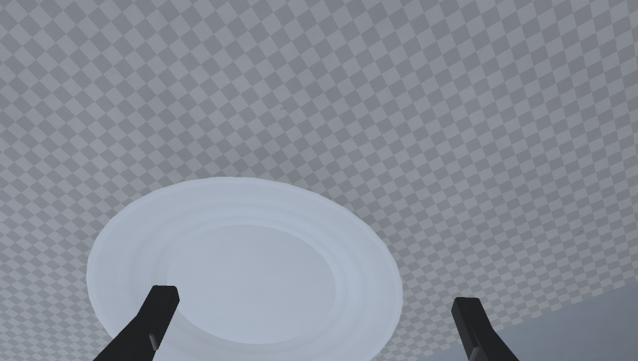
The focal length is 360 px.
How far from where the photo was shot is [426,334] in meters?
0.32

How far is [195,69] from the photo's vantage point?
0.658 ft

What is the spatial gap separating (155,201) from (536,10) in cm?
24.1

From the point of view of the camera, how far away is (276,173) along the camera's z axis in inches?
9.25

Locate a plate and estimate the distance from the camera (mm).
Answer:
(248,273), 275 mm

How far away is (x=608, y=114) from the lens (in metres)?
0.22

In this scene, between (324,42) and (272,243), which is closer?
(324,42)

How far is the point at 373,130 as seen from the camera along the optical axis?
0.22 m

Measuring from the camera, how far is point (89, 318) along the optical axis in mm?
305

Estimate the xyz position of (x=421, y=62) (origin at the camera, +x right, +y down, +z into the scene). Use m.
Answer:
(0.057, -0.066, 0.200)

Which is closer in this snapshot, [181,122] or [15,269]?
[181,122]

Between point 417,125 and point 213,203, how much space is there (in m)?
0.14

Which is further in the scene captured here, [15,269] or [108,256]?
[15,269]

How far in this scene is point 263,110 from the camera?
213 millimetres

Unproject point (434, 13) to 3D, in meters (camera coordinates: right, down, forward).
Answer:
(0.060, -0.088, 0.187)

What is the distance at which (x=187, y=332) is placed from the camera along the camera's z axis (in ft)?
1.00

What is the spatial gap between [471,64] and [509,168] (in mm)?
78

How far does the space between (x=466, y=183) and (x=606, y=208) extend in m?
0.11
